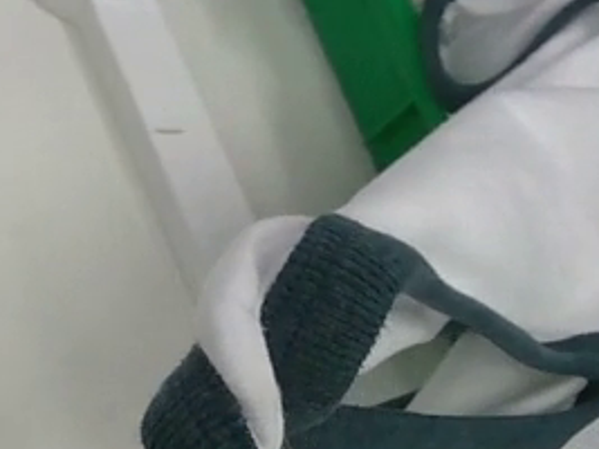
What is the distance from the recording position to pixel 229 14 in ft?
1.334

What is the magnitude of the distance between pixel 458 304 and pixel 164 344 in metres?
0.149

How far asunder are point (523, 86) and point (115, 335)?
0.161m

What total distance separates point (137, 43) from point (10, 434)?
0.160 metres

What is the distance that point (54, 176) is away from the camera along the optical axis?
1.081 ft

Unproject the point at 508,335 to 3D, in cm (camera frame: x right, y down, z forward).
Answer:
(5.0, 2.7, 21.4)

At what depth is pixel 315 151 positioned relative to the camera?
397 mm

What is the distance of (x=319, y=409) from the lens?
13.1cm

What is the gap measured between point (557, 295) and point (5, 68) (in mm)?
222

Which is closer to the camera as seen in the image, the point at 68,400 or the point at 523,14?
the point at 68,400

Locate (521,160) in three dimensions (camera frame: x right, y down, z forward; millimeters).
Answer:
(60, -17, 248)

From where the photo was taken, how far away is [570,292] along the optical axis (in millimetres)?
241

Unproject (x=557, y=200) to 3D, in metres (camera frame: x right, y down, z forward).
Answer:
(0.070, -0.006, 0.248)

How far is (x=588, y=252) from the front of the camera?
0.250 m

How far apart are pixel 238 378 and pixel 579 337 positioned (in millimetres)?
149

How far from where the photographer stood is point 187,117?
34.8 centimetres

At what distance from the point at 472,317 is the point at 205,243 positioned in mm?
143

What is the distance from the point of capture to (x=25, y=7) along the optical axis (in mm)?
355

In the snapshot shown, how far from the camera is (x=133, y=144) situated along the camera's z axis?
344 millimetres
